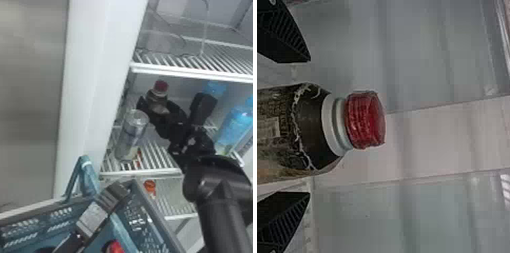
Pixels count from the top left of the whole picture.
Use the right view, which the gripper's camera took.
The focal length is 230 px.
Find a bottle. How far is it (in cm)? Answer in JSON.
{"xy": [268, 135], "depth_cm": 13.7}
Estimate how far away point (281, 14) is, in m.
0.14
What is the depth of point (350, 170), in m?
0.29
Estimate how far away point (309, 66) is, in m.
0.33
